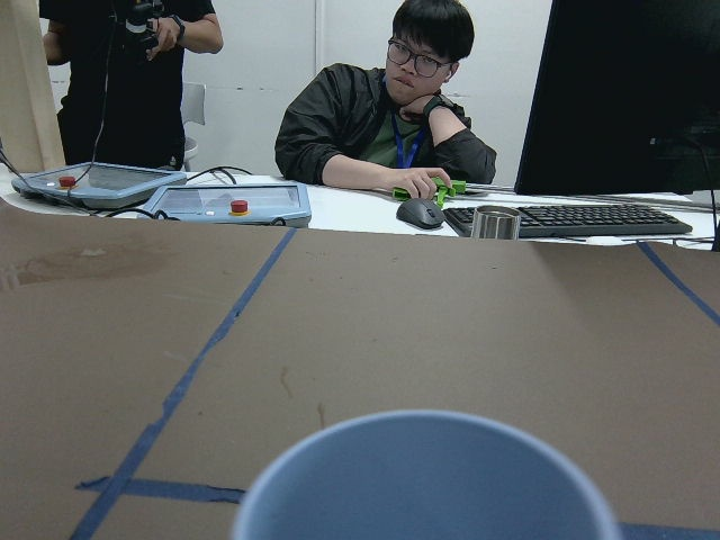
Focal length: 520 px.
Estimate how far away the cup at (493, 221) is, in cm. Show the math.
Actual size ~ 5.5 cm
Edges: (473, 221), (519, 223)
Size in the image = sqrt((519 - 473)**2 + (223 - 221)**2) = 46 px
Depth = focal length * actual size / size in the image = 520 * 5.5 / 46 = 62.2 cm
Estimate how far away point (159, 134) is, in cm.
163.0
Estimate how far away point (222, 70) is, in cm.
240.1
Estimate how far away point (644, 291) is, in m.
0.49
